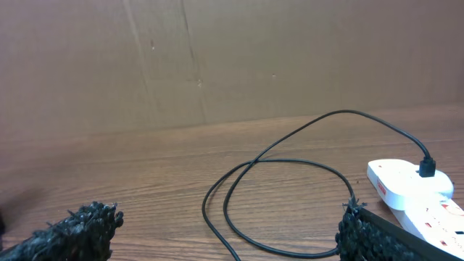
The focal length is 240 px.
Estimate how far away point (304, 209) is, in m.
0.33
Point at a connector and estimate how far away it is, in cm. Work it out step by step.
Location: (428, 166)
Edge pixels: (427, 157), (427, 177)
Size in the image = 177 - 157 = 20 px
Real size ~ 2.3 cm
Distance from the camera = focal length * real size / size in the image = 240 * 2.3 / 20 = 27.6 cm
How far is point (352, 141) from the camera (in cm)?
46.4
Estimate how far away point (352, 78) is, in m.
0.57
